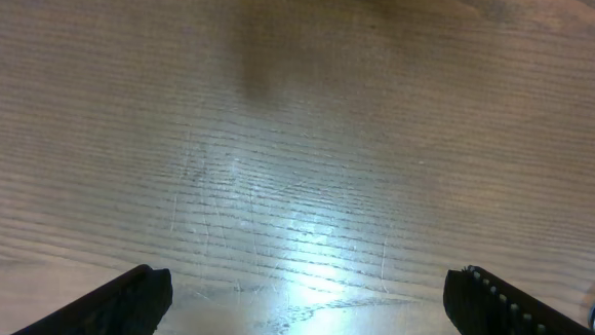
<question>Distance of the spot at column 418, row 155 relative to the table at column 308, row 137, in cm? Just the number.</question>
<answer>6.7</answer>
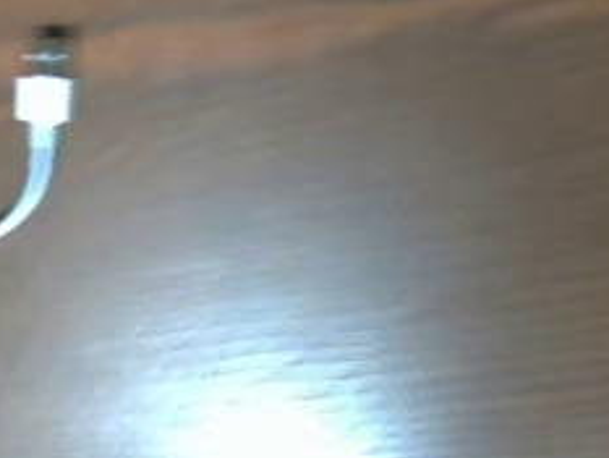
<question>Distance of the spot at column 343, row 239 relative to the spot at column 142, row 257, in cm? Just the number.</question>
<answer>6.5</answer>
